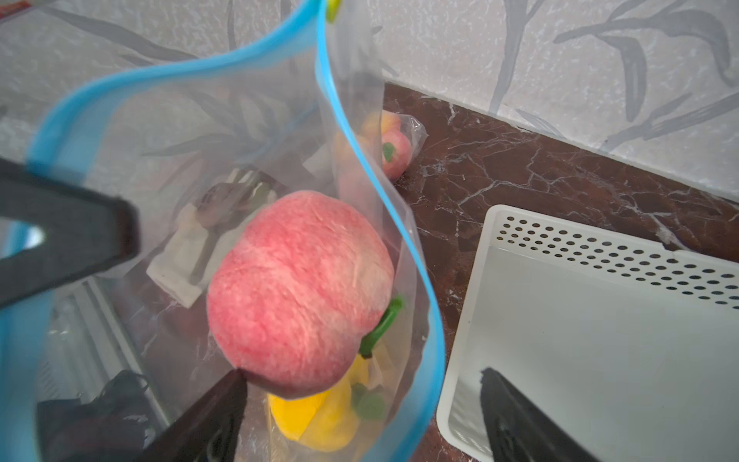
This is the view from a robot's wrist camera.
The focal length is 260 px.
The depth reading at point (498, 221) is 14 inches.
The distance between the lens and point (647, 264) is 12 inches.
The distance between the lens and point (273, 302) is 4 inches.
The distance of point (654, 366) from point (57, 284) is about 19 inches.
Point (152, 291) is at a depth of 18 inches.
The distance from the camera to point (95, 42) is 14 inches.
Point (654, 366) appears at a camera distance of 12 inches.
